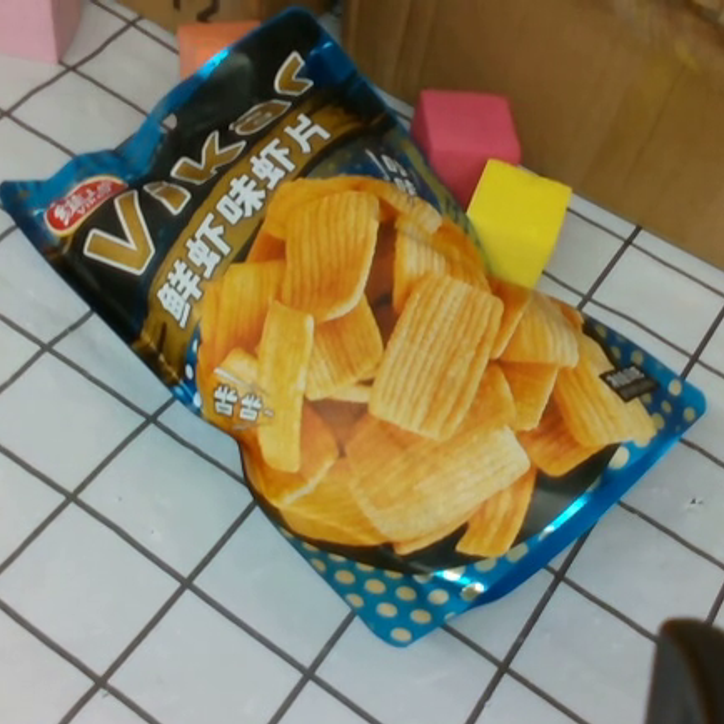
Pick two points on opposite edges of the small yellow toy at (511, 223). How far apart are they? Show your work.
Actual size ≈ 3.4 cm
Endpoints: (470, 208), (556, 240)
Size in pixels = √((556 - 470)² + (240 - 208)²) = 92 px
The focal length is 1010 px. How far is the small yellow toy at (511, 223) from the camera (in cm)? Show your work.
Depth = focal length × actual size / size in pixels = 1010 × 3.4 / 92 = 37.3 cm
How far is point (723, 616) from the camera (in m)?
0.338
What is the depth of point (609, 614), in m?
0.332
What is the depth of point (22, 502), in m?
0.324
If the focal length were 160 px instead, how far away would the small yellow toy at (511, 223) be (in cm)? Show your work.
Depth = focal length × actual size / size in pixels = 160 × 3.4 / 92 = 5.9 cm
